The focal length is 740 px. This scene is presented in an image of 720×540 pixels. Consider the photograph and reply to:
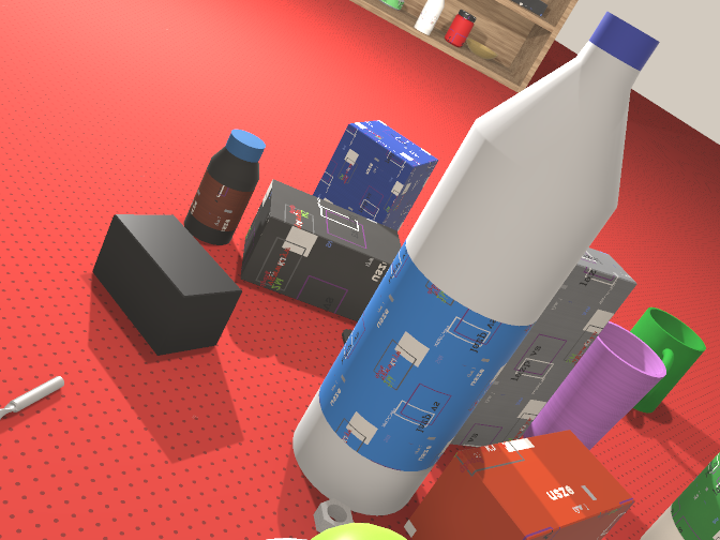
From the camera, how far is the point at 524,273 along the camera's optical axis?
0.374 metres

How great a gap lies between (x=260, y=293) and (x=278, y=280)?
1.8 cm

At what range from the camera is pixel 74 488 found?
377 mm

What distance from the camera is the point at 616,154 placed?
0.365 metres

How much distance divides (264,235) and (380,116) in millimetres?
705

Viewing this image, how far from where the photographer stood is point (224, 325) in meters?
0.514

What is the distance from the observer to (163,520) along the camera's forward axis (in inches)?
15.15

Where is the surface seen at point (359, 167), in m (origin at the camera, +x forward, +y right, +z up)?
(0.709, 0.000, 0.098)

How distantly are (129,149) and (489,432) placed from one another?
424 millimetres

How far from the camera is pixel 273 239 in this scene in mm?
596

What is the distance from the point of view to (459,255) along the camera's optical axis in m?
0.379

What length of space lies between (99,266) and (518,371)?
0.996 feet

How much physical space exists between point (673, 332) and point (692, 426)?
0.106 metres

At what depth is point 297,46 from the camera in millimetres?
1378

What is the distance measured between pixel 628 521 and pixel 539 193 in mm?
350

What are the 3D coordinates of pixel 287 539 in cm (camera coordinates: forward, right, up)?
(26.9, -2.6, -9.7)

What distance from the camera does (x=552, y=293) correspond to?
1.296 feet

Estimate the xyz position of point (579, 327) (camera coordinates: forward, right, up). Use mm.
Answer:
(520, 156, -41)
